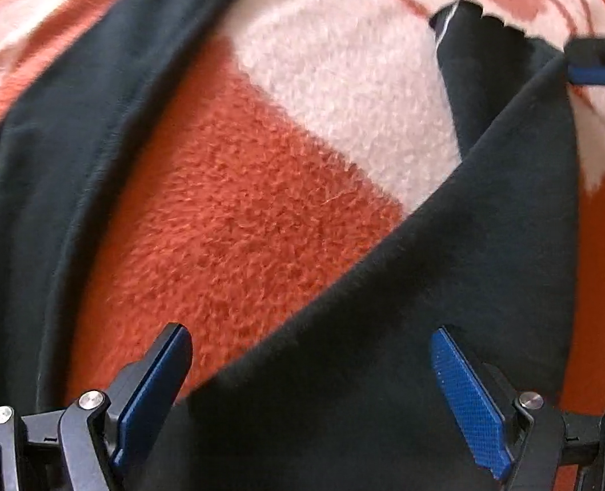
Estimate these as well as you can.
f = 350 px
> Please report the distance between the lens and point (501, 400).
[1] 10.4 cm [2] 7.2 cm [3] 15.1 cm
2
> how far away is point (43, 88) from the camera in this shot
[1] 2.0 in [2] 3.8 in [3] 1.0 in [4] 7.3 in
4
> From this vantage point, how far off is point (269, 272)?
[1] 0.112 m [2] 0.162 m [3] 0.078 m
2
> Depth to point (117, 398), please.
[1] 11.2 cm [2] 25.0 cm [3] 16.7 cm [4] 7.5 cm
4
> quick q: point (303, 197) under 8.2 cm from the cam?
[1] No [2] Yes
1
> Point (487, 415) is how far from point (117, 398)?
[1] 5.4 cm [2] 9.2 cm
2
